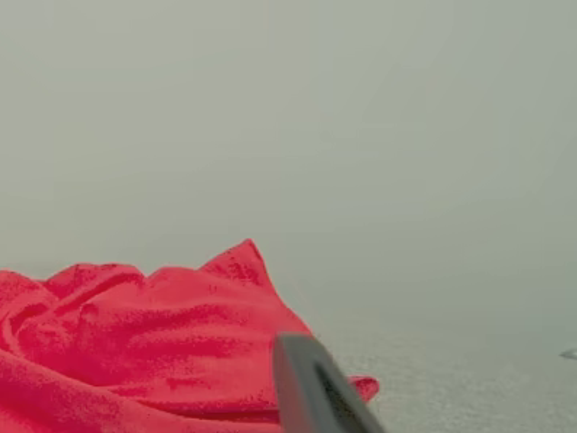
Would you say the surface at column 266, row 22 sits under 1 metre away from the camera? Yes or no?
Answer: Yes
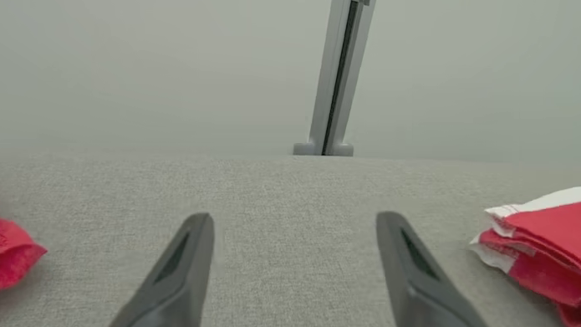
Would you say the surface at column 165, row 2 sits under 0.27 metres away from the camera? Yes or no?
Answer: No
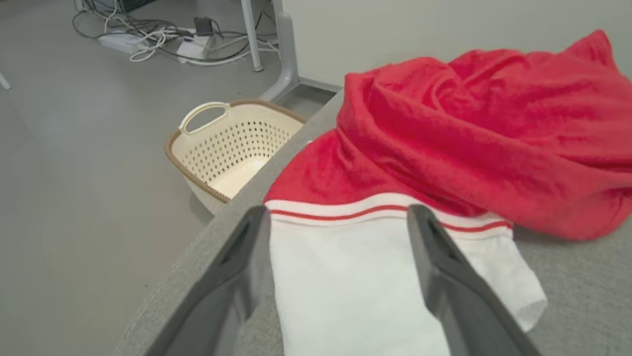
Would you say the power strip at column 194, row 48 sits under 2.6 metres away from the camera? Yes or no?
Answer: Yes
